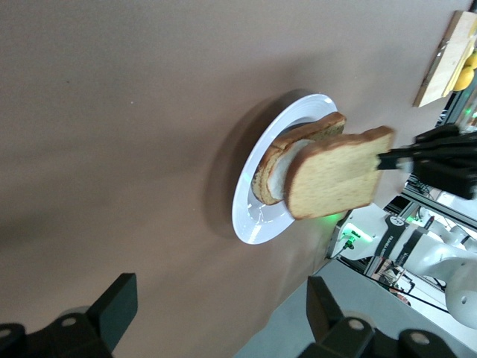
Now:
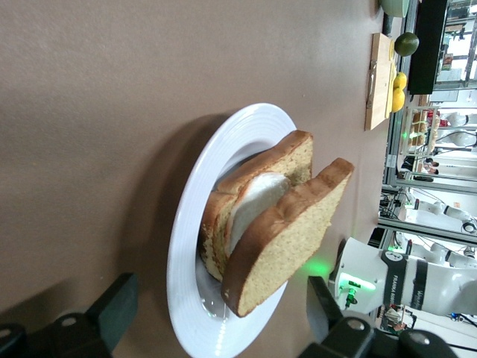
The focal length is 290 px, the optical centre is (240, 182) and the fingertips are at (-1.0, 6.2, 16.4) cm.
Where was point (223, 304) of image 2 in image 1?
[258, 213]
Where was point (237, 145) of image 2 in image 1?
[294, 117]
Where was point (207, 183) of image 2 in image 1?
[270, 138]
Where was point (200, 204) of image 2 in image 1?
[262, 152]
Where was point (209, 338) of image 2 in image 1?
[247, 229]
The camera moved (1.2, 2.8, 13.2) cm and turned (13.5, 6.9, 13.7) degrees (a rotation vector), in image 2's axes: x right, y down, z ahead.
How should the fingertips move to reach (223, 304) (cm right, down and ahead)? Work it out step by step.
In image 1: (258, 213)
Lens distortion: small, but the point shifts too little to triangulate reliably
Estimated depth ~ 24.7 cm
Right of the camera = (x - centre x) * depth / focal length = (223 - 240) * 24.7 / 290 = -1.4 cm
Down from the camera = (y - centre y) * depth / focal length = (304 - 182) * 24.7 / 290 = 10.4 cm
From the fingertips = (right, down, depth) - fingertips = (-1.4, 10.4, 24.7) - (-1.0, 6.2, 16.4) = (-0.4, 4.2, 8.3) cm
Is that point where the fingertips would close? no
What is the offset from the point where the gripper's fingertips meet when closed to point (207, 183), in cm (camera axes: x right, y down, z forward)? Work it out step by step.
In image 1: (270, 138)
Lens distortion: small
Without the rotation = (270, 138) rotated by (-13.5, -6.9, -13.7) degrees = (232, 205)
Shift in x = 232 - 207 = 25 px
Pixels from centre = 232 - 240 = -8 px
Depth = (focal length * move right - pixels from centre * move ahead) / shift = (290 * 1.2 - (-8) * 13.2) / 25 = (348 - (-105.6)) / 25 = 453.6 / 25 = 18.1 cm
Right of the camera = (x - centre x) * depth / focal length = (207 - 240) * 18.1 / 290 = -2.1 cm
Down from the camera = (y - centre y) * depth / focal length = (183 - 182) * 18.1 / 290 = 0.1 cm
From the fingertips = (right, down, depth) - fingertips = (-2.1, 0.1, 18.1) - (-1.0, 6.2, 16.4) = (-1.1, -6.1, 1.7) cm
Is that point where the fingertips would close? no
